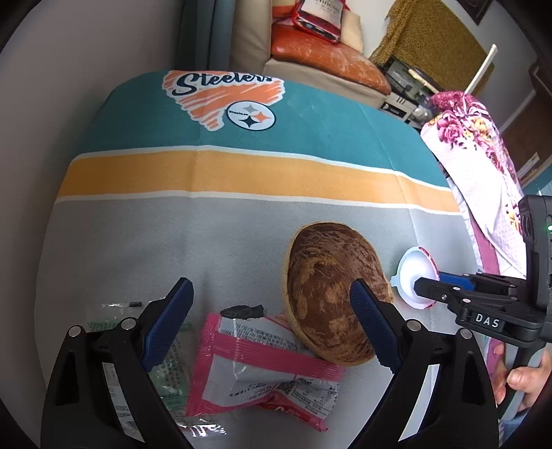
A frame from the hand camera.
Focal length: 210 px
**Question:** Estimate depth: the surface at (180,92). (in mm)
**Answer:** about 215 mm

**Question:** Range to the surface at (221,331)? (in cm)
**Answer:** about 10.3 cm

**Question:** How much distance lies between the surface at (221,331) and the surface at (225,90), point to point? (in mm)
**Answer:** about 270 mm

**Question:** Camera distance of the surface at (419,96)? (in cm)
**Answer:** about 104.7 cm

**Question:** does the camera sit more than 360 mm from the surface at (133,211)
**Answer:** no

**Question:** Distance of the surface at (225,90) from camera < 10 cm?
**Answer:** no

